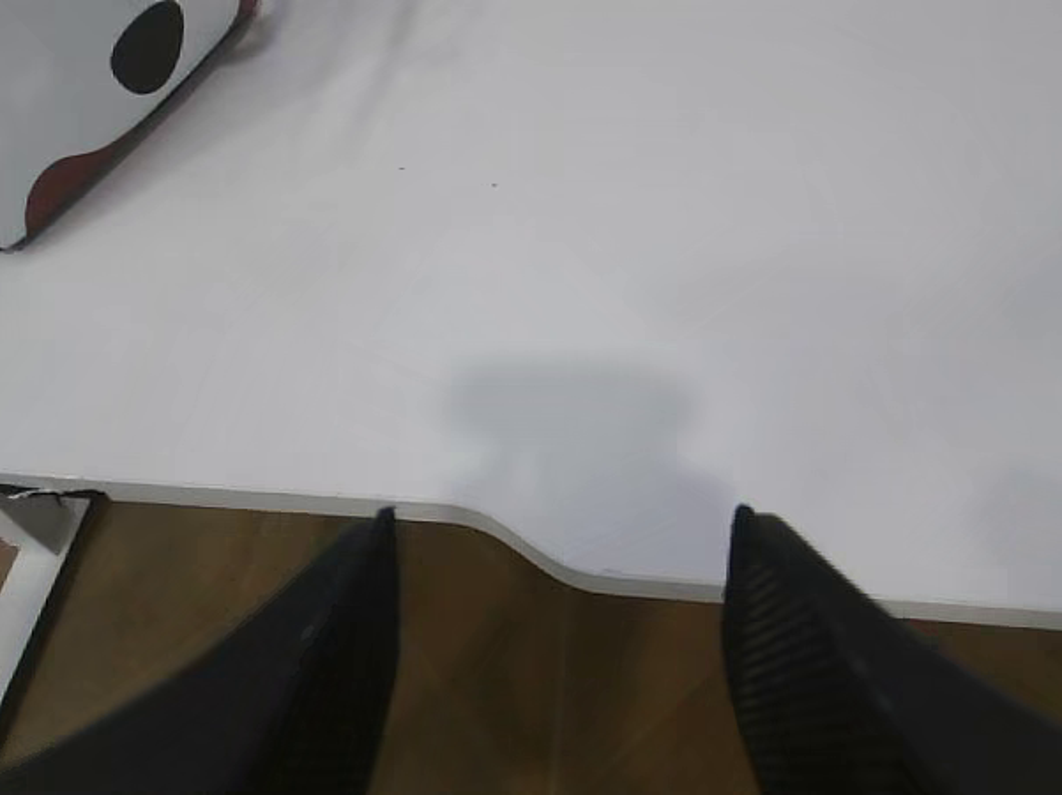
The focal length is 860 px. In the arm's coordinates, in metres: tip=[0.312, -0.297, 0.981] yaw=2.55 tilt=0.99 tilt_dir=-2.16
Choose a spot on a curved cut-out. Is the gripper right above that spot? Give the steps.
Curved cut-out: at (149, 48)
Going straight down, the gripper lands at: (550, 783)
Gap right in the picture ~ -0.193 m
Gap up in the picture ~ 0.329 m
Picture right, in the arm's axes = (cos(yaw), sin(yaw)) = (cos(2.55), sin(2.55)) = (-0.830, 0.558)
Picture up, in the arm's axes = (-sin(yaw), cos(yaw)) = (-0.558, -0.830)
Move = gap right * picture right + gap up * picture up = -0.193 * (-0.830, 0.558) + 0.329 * (-0.558, -0.830) = (-0.023, -0.381) m
New position = tip + move = (0.312, -0.297) + (-0.023, -0.381) = (0.289, -0.678) m
Length of the move = sqrt((-0.023)**2 + (-0.381)**2) = 0.382 m
Lined up (within 0.02 m)? 0.382 >= 0.02, so no
